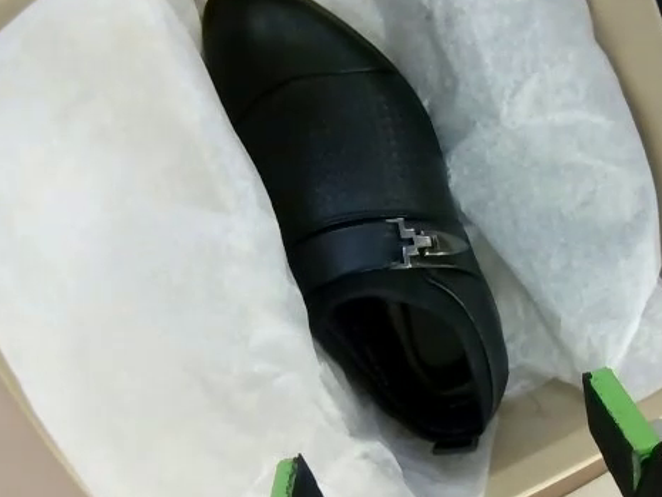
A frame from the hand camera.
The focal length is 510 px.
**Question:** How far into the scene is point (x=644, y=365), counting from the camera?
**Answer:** Estimated at 26.7 centimetres.

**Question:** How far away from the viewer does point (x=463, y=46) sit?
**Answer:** Close to 20.7 centimetres.

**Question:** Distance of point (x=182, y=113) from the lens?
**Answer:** Around 18.2 centimetres.

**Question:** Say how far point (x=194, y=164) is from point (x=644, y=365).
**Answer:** 27.3 centimetres or so.

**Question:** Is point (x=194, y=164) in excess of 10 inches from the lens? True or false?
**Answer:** false

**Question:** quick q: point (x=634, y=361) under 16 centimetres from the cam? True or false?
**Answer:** false

